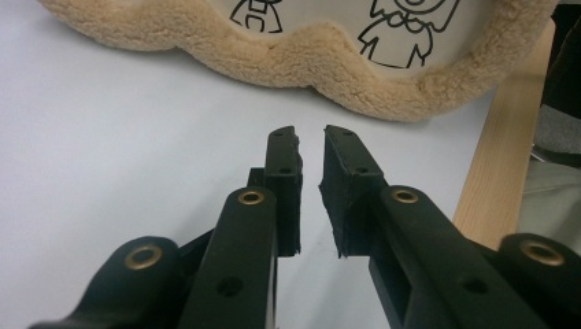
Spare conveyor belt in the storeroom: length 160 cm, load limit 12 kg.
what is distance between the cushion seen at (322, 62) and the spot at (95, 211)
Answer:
Roughly 147mm.
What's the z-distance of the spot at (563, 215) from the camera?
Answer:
Roughly 260mm.
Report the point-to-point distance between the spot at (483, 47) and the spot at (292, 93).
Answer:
Roughly 114mm.
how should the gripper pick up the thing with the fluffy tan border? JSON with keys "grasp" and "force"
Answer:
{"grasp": "pinch the fluffy border at its near edge", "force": "gentle, just enough to stop it slipping"}
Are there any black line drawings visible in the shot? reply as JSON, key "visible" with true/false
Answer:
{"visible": true}
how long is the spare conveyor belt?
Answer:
The spare conveyor belt is 160 cm long.
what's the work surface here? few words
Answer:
Plain white tabletop
